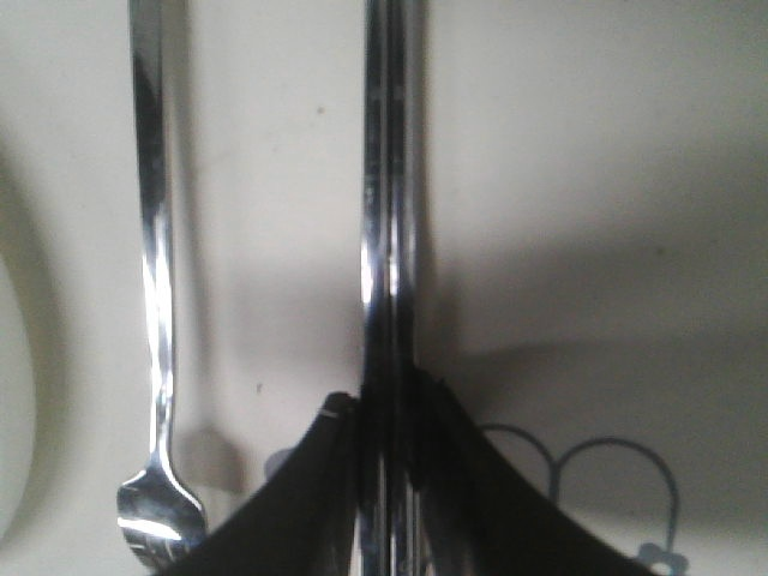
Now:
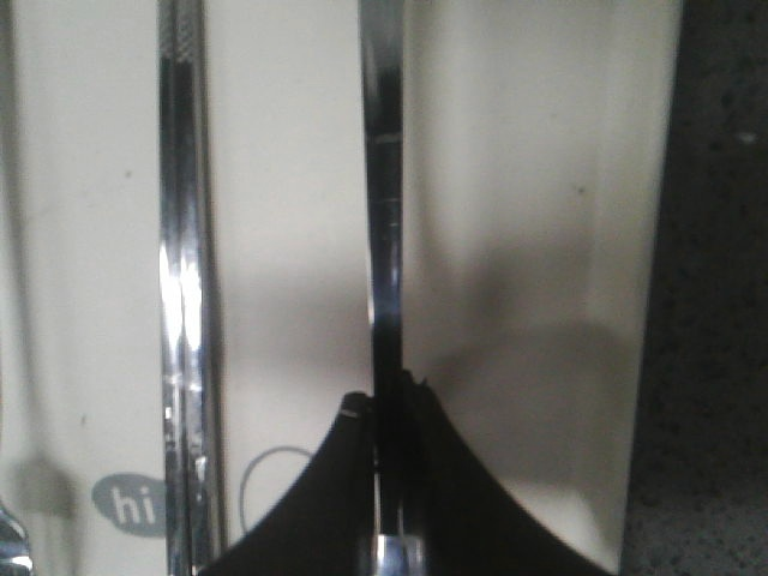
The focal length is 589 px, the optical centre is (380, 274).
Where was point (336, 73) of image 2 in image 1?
out of view
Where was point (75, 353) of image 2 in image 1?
[251, 315]
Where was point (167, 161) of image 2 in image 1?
[371, 93]
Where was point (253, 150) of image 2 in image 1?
[477, 77]
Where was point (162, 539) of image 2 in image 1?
hidden
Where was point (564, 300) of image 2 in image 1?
out of view
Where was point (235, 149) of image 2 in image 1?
[454, 76]
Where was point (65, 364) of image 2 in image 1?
[240, 327]
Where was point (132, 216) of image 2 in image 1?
[324, 161]
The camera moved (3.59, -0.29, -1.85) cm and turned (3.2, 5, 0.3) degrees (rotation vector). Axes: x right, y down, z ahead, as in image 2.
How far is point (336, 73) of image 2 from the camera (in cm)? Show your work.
Same point in image 1: out of view, so can't triangulate
Depth ≈ 12.3 cm
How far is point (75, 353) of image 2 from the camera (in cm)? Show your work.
Same point in image 1: (251, 315)
Lens distortion: small
With the camera's turn undone = (251, 315) rotated by (-3.2, -5, -0.3) degrees = (195, 350)
Parallax in x = 195 - 75 = 120 px
Pixels from centre = 195 - 380 = -185 px
Depth = (focal length · move right - pixels from centre · move ahead) / parallax = (589 · 3.59 - (-185) · (-1.85)) / 120 = (2114.51 - 342.25) / 120 = 1772.26 / 120 = 14.8 cm
